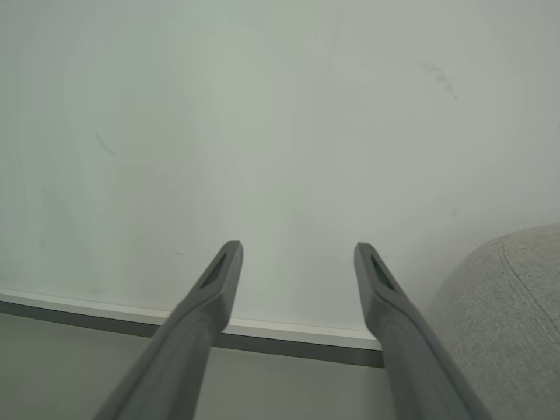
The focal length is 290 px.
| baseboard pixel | 280,335 |
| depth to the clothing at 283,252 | clothing not found |
